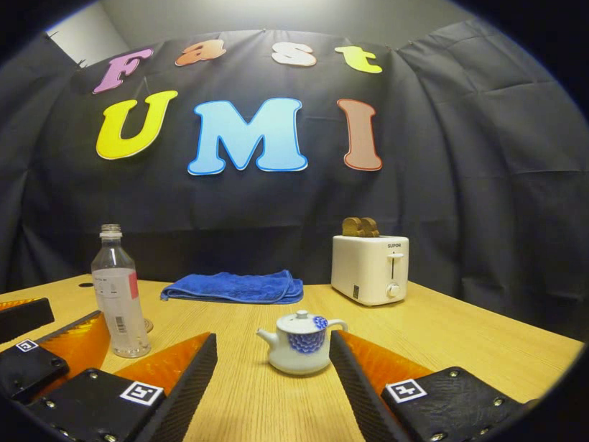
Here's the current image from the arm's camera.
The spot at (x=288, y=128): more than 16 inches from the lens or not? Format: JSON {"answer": true}
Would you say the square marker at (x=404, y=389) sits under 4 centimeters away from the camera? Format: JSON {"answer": false}
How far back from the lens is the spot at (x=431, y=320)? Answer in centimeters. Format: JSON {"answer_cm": 33.2}
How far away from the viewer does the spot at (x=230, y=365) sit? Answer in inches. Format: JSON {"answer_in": 8.8}
